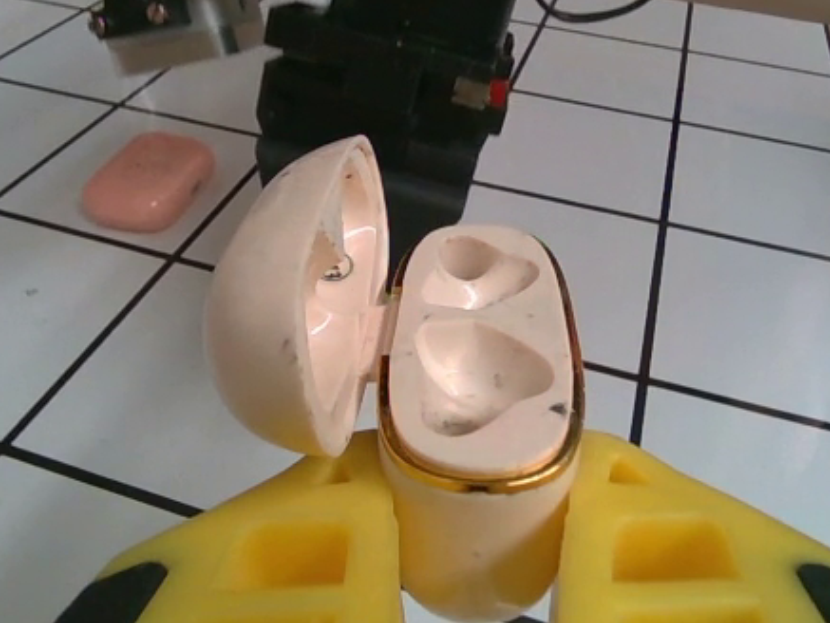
Does the pink case near column 145, row 187 span more than 2 cm in width? Yes or no?
=> Yes.
To end up at the lid, should the pink case near column 145, row 187 be nudged left or right?
=> Right.
which direction does the pink case near column 145, row 187 need to be dragged to reach the pale beige pebble-shaped charging case near column 470, row 352, right or left?
=> Right.
If the lid were pushed to the pink case near column 145, row 187, would it move closer to the viewer or farther from the viewer?
=> Farther.
If the robot picked up the pale beige pebble-shaped charging case near column 470, row 352 and set it down at the pink case near column 145, row 187, would the object move farther from the camera or closer to the camera?
=> Farther.
To get the pale beige pebble-shaped charging case near column 470, row 352 to the pink case near column 145, row 187, which way does it have to go in the frame: down or up?
=> Up.
quick one: in the image, would the pink case near column 145, row 187 go down or up to get to the lid?
=> Down.
